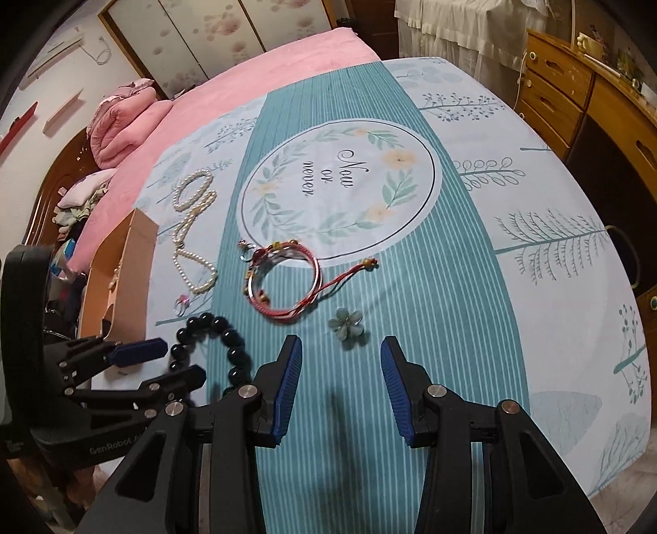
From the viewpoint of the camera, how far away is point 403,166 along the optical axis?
0.207 meters

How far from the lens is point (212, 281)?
0.681ft

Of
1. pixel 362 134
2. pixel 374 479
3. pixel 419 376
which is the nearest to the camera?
pixel 419 376

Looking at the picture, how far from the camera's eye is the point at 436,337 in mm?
145

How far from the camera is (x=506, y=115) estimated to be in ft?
0.692

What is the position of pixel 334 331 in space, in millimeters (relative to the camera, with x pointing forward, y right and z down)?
(163, -3, 32)

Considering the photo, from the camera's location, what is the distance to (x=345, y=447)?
5.15 inches

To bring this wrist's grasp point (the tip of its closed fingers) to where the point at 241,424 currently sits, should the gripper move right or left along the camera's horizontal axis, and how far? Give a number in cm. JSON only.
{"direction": "left", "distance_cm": 3.0}

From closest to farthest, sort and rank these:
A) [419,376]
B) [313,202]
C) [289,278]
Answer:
[419,376], [289,278], [313,202]

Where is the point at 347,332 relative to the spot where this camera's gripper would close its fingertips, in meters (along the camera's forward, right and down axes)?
(0.031, 0.004, -0.005)

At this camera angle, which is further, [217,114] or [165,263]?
[217,114]

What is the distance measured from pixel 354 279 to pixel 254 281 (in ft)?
0.259

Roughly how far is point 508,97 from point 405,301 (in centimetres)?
112.6

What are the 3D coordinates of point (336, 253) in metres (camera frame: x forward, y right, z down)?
(0.187, -0.002, -0.022)

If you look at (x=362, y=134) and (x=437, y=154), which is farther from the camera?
(x=362, y=134)

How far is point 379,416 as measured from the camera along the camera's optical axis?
134mm

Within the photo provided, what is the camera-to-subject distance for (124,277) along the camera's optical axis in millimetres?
203

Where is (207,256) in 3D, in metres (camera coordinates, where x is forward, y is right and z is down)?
(0.225, -0.132, -0.027)

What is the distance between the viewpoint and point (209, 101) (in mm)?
930

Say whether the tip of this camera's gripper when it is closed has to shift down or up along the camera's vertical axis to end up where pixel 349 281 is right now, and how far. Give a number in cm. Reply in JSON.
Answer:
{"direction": "up", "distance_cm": 3.7}

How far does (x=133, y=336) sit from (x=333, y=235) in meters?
0.233

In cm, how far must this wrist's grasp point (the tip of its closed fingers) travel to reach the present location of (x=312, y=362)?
3.8

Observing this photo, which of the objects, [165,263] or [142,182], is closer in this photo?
[165,263]

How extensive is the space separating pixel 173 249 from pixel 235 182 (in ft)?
0.357

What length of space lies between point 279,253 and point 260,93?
2.945 ft

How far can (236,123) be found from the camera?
0.354 metres

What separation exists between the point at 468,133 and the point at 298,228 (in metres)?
0.207
